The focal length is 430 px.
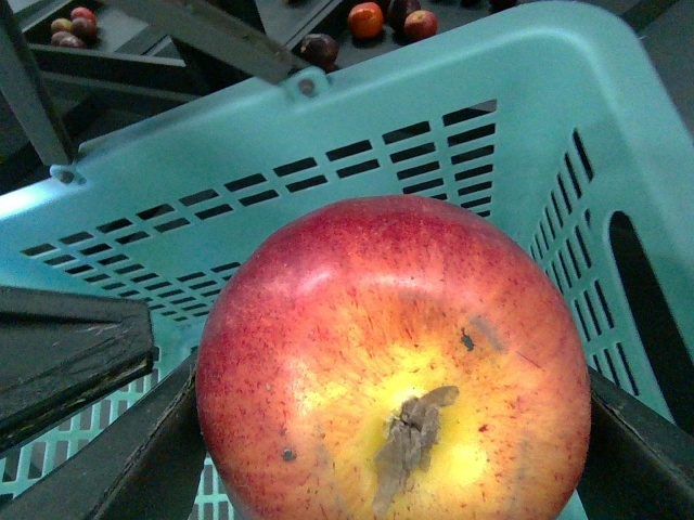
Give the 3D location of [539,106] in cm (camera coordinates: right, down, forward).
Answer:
(8.9, -7.3, 19.8)

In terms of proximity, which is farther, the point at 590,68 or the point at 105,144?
the point at 105,144

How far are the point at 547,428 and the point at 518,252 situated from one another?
2.7cm

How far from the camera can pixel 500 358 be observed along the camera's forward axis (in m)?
0.063

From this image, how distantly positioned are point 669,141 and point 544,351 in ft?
0.398

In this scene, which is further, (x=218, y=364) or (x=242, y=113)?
(x=242, y=113)

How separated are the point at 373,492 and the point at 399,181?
0.657ft

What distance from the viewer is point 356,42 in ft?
3.520

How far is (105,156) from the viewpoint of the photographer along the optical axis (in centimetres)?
20.9

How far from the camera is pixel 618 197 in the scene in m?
0.161

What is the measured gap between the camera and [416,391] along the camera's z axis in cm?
6.2

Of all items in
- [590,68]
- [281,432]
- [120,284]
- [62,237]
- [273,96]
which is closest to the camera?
[281,432]

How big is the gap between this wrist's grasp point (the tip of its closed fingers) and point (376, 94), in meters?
0.136

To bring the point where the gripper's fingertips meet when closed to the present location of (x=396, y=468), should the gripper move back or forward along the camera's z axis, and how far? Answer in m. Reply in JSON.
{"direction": "back", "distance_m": 0.039}

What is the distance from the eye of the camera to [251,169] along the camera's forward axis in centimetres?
22.1

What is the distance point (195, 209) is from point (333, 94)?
0.341 ft

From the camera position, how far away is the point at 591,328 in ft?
0.691

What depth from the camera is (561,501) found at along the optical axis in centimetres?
6.6

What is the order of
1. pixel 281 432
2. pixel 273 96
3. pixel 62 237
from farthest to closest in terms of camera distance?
pixel 62 237 → pixel 273 96 → pixel 281 432

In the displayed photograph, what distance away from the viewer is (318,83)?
7.53 inches

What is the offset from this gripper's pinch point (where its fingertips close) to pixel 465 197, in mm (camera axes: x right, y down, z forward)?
(66, -65, 170)

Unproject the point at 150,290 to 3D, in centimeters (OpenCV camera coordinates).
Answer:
(-14.5, 1.9, 31.7)

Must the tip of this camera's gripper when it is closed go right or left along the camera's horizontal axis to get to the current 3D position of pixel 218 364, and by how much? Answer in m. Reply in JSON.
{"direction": "left", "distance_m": 0.029}

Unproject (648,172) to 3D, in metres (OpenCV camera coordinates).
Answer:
(0.099, -0.030, 0.141)

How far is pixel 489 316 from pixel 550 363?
12 mm

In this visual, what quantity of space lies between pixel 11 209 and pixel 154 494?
226mm

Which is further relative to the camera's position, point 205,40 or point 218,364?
point 205,40
